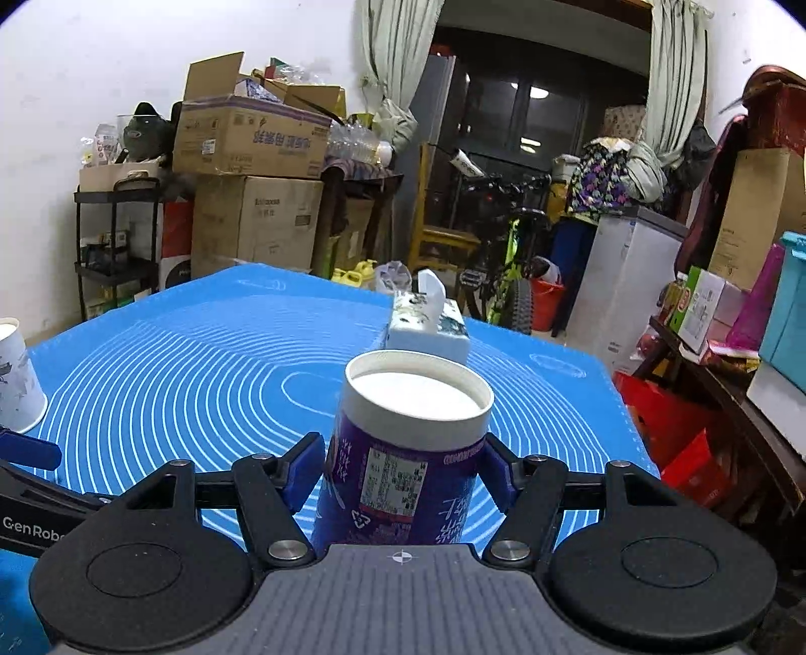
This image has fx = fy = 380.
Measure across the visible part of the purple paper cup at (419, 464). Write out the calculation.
Actual span ~ 4.9 cm
Edge pixels: (329, 445), (475, 477)
Span in pixels = sqrt((475 - 329)**2 + (477 - 445)**2) = 149 px
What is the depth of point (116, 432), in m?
0.224
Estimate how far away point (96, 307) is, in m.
1.046
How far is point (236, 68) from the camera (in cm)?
70.8
